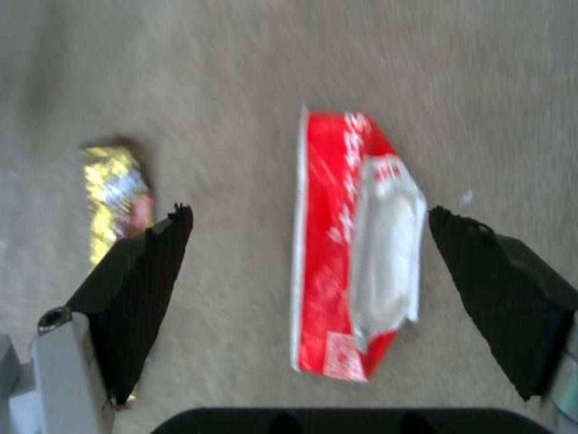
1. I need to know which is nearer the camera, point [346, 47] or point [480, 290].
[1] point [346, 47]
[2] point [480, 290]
[2]
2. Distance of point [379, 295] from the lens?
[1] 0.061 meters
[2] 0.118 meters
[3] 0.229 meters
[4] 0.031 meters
[3]
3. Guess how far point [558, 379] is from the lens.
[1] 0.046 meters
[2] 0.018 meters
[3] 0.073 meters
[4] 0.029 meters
[3]
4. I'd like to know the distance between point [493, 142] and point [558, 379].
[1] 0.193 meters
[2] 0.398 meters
[1]
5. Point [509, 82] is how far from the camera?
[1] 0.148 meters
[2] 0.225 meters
[2]
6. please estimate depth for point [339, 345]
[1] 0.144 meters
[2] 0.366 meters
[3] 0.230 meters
[3]
